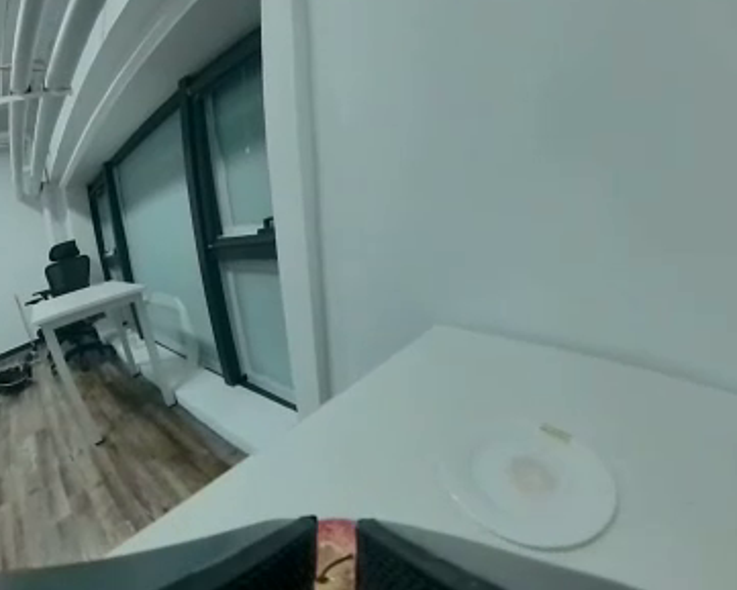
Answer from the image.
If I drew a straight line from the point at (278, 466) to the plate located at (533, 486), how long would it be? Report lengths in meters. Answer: About 0.232 meters apart.
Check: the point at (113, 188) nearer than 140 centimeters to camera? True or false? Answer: false
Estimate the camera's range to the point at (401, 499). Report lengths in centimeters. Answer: Around 21.2 centimeters.
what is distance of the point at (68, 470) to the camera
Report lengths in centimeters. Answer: 97.5 centimeters or so.
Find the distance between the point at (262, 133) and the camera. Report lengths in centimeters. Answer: Looks like 120.3 centimeters.
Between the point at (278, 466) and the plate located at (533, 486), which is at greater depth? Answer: I'd go with the point at (278, 466).
